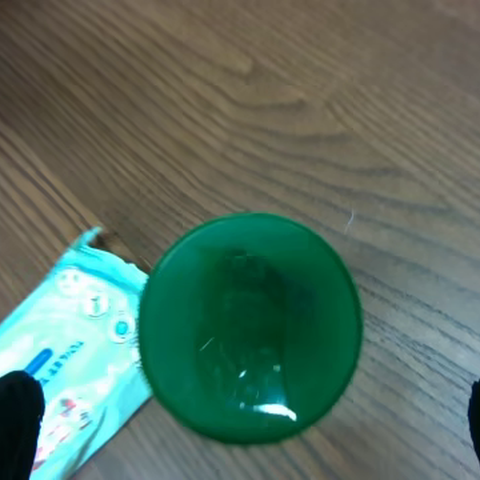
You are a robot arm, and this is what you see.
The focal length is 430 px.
1. Relative to where the hand is now, is the teal packet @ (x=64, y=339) left or right?
left
2. Depth to the teal packet, please. I need it in meters. No need to be exact. Number only.
0.18
